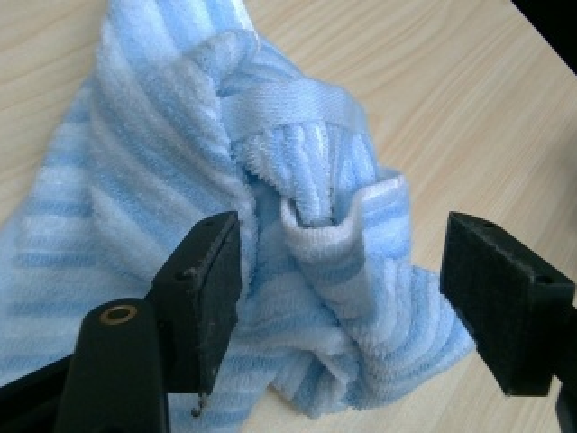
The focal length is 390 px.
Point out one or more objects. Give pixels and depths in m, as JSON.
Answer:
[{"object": "towel", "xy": [305, 181], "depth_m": 0.117}]

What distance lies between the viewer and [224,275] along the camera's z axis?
8.4 centimetres

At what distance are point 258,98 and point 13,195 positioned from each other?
0.109 metres

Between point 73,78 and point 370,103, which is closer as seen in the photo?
point 73,78

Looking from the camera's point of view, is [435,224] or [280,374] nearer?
[280,374]

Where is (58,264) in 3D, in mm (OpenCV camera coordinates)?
(-84, 18, 147)

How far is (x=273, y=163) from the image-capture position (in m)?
0.120

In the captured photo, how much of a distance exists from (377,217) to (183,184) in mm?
75

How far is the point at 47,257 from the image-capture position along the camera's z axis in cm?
14.5

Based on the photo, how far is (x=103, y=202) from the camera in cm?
13.8

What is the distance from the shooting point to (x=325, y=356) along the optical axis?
0.438ft

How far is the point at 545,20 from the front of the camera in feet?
1.339

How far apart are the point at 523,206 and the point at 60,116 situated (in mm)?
275

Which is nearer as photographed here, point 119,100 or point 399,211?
point 119,100

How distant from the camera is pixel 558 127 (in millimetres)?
300

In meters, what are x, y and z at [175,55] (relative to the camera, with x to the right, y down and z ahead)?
(-0.043, -0.062, 0.151)

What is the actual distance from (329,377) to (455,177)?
158 millimetres

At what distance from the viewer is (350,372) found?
141 mm
